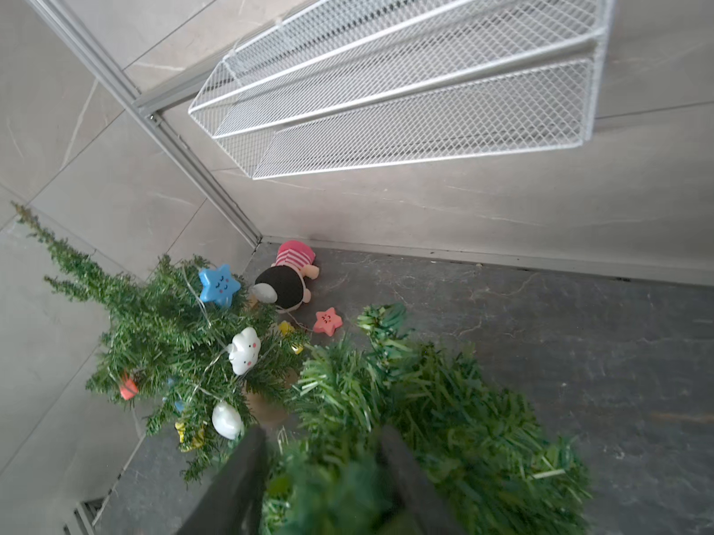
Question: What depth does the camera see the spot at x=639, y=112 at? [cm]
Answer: Around 31.9 cm

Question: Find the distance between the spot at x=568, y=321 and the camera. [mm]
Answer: Around 465 mm

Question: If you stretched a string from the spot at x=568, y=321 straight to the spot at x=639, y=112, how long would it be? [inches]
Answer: Around 10.2 in

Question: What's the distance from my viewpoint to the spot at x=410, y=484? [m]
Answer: Around 0.068 m

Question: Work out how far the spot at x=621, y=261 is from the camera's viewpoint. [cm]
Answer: Around 46.8 cm

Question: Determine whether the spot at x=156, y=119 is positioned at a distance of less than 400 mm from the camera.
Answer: No

